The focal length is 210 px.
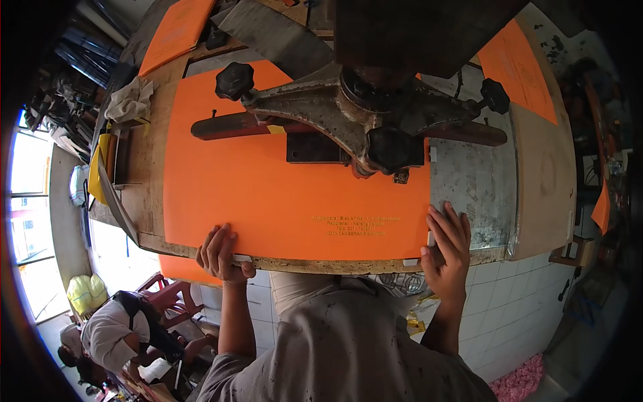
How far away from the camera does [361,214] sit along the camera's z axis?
0.32 metres

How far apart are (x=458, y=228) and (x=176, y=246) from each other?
53.5 cm

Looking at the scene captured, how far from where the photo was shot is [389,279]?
0.55 meters

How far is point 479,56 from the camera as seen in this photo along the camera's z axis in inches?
11.68

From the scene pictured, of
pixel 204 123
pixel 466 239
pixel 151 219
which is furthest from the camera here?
pixel 151 219

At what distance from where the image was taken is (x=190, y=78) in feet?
1.05

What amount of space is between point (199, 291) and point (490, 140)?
5.815 feet

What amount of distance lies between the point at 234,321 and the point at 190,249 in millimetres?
178

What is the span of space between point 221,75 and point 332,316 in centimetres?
40.9

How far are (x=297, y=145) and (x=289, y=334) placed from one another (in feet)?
0.99

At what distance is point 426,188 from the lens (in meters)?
0.32

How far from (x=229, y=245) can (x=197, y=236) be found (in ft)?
0.28

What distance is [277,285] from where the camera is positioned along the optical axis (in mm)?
564

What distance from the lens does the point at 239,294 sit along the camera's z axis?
35.5cm

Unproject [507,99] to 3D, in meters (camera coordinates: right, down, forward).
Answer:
(0.176, -0.097, 0.123)

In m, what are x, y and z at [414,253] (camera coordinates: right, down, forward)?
(0.148, 0.091, 0.318)

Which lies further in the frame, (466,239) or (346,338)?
(466,239)

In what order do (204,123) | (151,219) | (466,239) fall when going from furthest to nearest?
1. (151,219)
2. (466,239)
3. (204,123)

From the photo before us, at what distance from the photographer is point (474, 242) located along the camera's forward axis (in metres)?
0.32

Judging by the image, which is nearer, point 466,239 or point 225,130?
point 225,130

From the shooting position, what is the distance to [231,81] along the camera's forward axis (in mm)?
130

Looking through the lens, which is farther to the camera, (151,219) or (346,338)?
(151,219)

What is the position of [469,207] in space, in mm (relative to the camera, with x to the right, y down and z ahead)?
(262, 14, 315)
